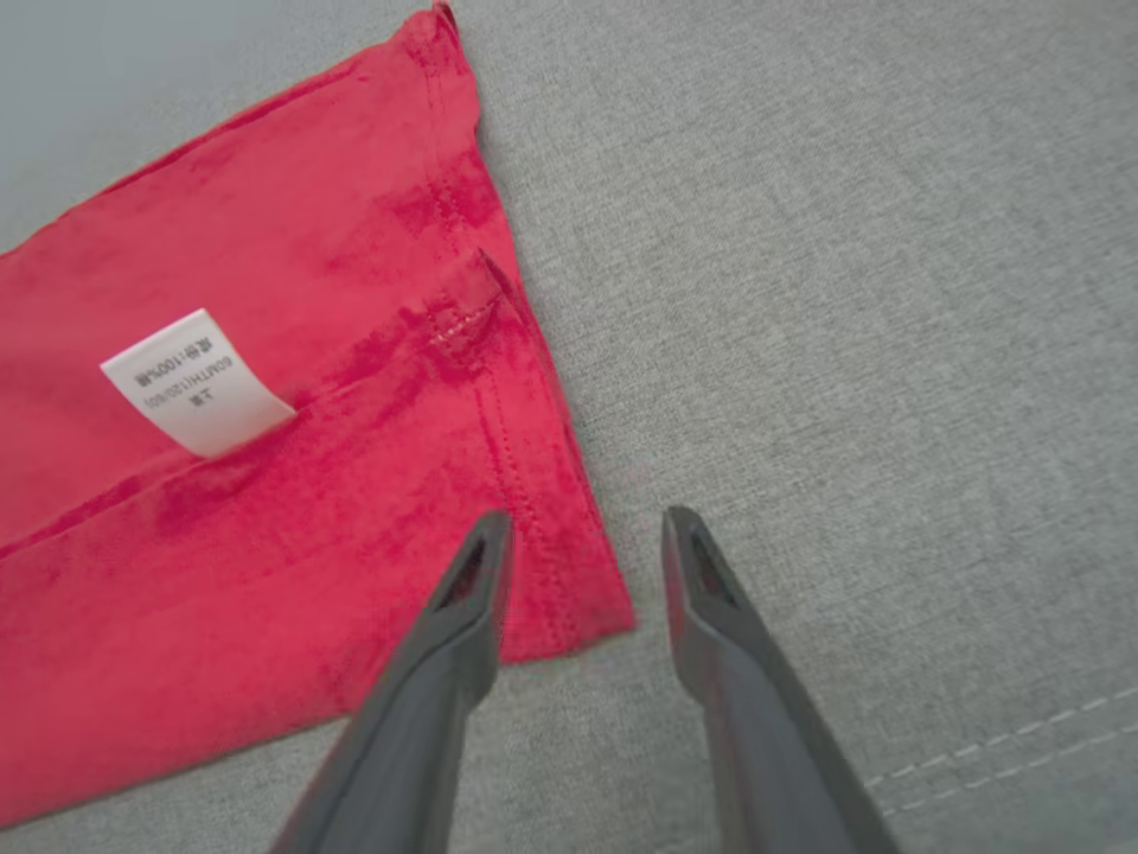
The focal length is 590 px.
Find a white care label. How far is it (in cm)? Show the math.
Position in the image: (196, 380)
Edges: (149, 335), (244, 443)
Span in the image = √((244 - 149)² + (443 - 335)²) = 144 px
Actual span ≈ 3.2 cm
Depth = focal length · actual span / span in the image = 590 · 3.2 / 144 = 13.1 cm
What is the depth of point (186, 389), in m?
0.128
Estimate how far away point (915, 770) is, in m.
0.096
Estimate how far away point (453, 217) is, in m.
0.166
